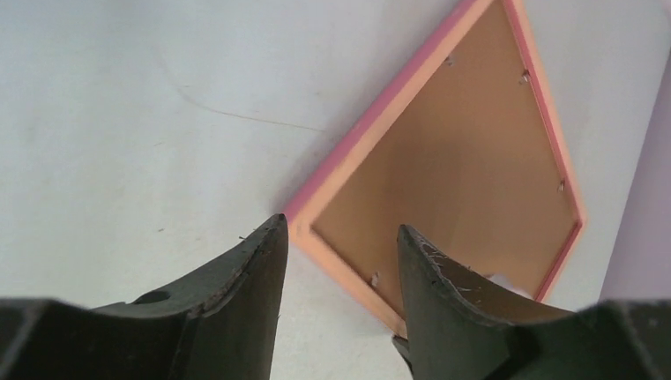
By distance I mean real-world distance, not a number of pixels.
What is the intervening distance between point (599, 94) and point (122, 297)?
67.3 centimetres

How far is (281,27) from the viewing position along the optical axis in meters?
0.260

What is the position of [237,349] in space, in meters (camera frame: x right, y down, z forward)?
(-0.020, 0.033, 0.079)

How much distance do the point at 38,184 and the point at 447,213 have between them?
0.336m

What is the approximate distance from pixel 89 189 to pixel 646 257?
935mm

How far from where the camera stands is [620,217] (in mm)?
738

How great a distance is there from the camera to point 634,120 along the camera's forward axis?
678 mm

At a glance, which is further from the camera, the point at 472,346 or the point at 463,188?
the point at 463,188

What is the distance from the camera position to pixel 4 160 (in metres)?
0.191

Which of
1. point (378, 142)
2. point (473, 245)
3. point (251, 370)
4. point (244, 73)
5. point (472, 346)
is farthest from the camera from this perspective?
point (473, 245)

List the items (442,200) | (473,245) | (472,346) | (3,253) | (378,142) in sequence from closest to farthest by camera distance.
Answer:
(472,346), (3,253), (378,142), (442,200), (473,245)

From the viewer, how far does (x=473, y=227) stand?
42.9cm

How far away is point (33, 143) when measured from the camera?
196 mm

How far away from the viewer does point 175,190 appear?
241 millimetres

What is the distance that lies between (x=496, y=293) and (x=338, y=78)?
242 mm

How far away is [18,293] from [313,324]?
0.669 feet

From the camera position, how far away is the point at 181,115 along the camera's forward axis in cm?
23.4

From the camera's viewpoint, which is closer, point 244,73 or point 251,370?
point 251,370

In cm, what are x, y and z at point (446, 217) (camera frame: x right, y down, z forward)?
(11.7, 2.9, 39.5)

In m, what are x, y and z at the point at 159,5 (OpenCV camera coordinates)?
(-0.100, -0.105, 0.216)

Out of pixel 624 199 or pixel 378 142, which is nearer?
pixel 378 142

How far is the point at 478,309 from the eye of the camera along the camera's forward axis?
6.7cm

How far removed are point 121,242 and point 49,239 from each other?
3.4 centimetres
